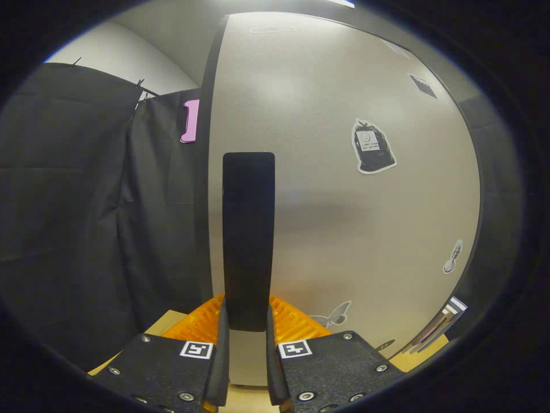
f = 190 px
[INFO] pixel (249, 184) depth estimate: 3.8 inches
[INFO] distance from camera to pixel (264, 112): 5.3 inches
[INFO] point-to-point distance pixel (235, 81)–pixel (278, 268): 7.4 inches
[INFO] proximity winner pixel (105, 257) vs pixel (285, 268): pixel (285, 268)
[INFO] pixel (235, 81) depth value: 5.2 inches
